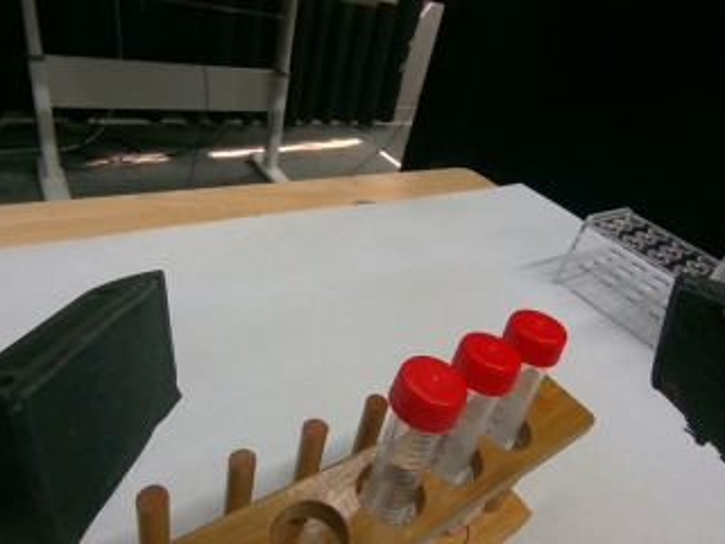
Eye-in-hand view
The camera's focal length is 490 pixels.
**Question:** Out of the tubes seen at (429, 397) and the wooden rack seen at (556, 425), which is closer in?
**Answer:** The tubes.

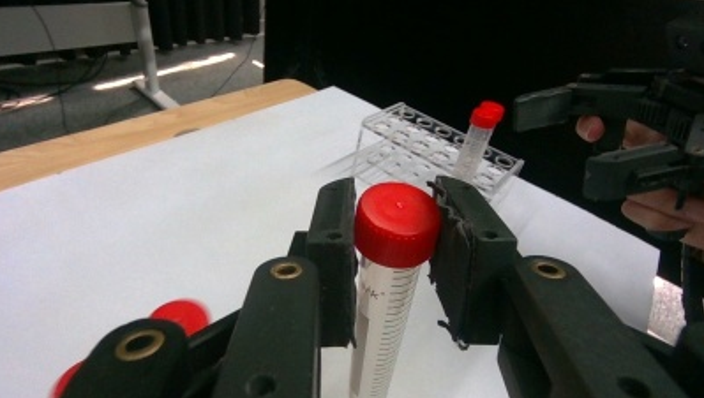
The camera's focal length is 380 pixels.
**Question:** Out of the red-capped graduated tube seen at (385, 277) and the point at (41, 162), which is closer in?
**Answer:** The red-capped graduated tube seen at (385, 277).

